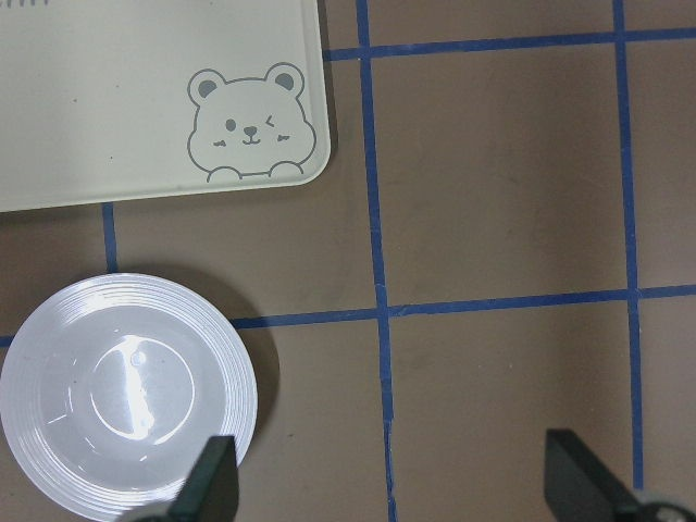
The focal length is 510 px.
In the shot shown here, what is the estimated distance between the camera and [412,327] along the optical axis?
0.475 m

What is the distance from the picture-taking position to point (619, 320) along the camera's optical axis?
47.9 centimetres

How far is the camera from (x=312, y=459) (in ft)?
1.576

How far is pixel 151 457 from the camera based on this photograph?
468 millimetres

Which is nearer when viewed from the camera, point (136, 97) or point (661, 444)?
point (136, 97)

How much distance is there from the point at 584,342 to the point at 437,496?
0.668 feet

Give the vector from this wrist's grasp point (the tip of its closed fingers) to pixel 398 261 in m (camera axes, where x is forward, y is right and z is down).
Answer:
(0.311, 0.033, -0.057)

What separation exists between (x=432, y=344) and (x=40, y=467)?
0.366m

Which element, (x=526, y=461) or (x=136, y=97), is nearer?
(x=136, y=97)

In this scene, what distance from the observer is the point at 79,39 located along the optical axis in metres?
0.451

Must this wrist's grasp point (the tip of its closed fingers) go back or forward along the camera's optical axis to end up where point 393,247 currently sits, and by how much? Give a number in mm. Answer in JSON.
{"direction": "forward", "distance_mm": 310}

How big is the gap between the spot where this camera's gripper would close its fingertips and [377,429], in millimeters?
336

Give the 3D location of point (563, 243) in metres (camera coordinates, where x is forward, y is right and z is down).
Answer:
(0.474, 0.200, -0.017)

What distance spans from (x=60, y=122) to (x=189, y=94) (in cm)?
12.0

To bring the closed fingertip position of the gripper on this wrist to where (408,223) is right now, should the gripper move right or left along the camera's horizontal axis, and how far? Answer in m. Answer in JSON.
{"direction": "right", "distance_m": 0.042}

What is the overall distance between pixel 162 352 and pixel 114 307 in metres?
0.060

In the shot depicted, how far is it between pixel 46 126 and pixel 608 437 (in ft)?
1.966

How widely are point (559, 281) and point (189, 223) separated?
34.8cm

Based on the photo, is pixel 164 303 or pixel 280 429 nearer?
pixel 164 303

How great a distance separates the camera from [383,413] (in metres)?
0.479

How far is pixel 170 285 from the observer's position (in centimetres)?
43.7

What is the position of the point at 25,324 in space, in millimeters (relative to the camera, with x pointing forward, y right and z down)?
(432, -279, 55)

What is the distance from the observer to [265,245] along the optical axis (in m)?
0.467

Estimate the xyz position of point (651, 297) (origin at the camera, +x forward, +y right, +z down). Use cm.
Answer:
(47.8, 28.6, 3.4)

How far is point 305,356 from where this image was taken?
1.556 feet
